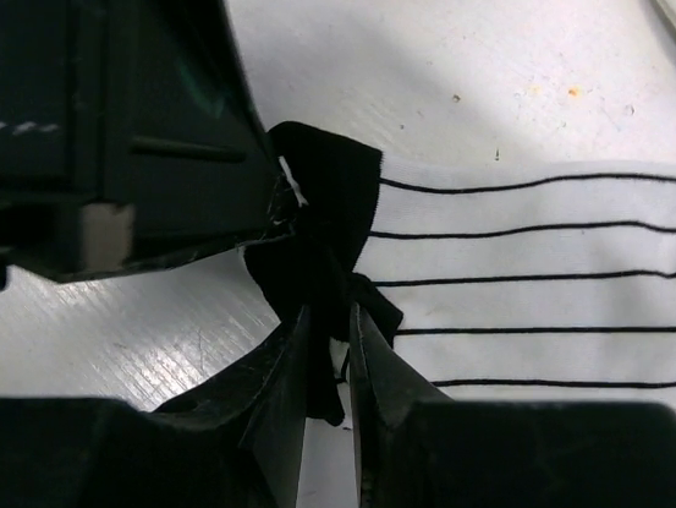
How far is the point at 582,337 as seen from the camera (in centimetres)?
15.8

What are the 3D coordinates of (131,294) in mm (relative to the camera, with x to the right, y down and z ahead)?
(-70, 14, 162)

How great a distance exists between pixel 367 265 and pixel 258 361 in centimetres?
7.2

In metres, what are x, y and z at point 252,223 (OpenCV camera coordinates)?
(-0.023, -0.008, 0.133)

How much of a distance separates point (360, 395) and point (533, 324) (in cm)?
9.6

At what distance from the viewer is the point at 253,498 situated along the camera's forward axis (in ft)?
0.209

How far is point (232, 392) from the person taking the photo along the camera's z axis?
83 millimetres

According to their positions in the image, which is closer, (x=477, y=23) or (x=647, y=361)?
(x=647, y=361)

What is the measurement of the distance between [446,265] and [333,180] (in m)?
0.048

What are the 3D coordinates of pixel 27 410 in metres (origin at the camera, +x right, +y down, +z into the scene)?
(-0.022, 0.011, 0.034)

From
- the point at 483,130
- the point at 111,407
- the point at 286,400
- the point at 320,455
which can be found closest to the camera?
the point at 111,407

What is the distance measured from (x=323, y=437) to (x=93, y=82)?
12.4 centimetres

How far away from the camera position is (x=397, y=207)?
0.167 metres

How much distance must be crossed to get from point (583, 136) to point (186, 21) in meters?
0.140

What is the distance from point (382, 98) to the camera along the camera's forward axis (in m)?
0.175

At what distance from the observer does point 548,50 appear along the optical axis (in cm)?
17.9

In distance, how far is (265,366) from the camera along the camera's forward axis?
9.6cm

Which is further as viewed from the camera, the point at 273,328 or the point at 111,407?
the point at 273,328

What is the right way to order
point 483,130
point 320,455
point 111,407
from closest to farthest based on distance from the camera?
point 111,407
point 320,455
point 483,130

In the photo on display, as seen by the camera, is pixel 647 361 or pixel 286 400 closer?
pixel 286 400

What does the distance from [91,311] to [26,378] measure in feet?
0.097

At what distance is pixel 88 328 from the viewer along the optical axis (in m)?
0.161

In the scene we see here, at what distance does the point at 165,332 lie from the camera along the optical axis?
0.160 metres
